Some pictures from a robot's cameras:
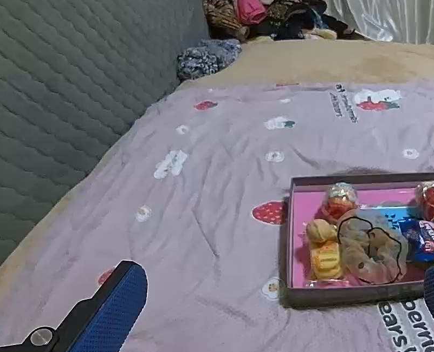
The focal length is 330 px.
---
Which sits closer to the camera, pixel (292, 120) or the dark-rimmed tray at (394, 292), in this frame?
dark-rimmed tray at (394, 292)
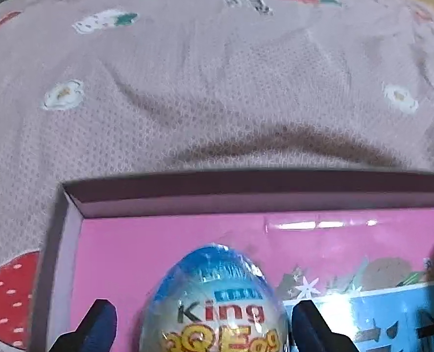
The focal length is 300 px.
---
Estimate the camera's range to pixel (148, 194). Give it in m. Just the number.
0.142
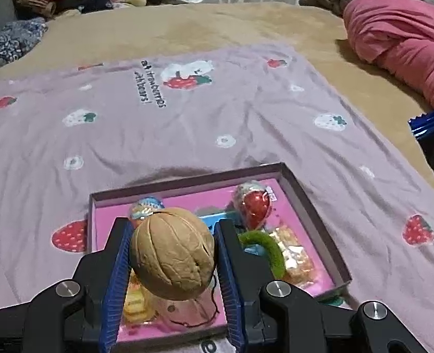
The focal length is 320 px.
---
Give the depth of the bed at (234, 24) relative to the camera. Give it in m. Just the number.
1.173
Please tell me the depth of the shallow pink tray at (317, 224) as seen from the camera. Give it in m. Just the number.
0.439
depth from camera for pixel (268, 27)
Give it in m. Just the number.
1.159
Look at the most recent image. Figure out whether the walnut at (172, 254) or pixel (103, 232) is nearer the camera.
walnut at (172, 254)
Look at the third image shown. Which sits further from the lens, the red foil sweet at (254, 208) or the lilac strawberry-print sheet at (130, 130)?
lilac strawberry-print sheet
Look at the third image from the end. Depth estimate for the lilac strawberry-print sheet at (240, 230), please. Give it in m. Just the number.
0.514
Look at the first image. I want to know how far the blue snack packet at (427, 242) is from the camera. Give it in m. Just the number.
0.356
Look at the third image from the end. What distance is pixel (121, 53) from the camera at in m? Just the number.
0.968
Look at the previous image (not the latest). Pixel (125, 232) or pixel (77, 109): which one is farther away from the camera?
pixel (77, 109)
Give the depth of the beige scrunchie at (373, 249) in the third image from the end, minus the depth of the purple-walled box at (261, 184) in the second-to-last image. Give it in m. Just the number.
0.255
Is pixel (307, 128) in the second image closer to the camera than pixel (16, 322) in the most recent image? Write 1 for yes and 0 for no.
0
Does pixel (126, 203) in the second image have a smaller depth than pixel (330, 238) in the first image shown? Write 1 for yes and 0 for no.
1
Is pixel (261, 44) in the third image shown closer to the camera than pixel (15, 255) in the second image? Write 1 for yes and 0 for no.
0
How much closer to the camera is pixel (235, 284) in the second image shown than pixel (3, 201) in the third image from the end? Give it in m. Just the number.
0.454
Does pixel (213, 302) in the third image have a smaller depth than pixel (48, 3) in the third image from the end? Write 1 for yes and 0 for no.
1
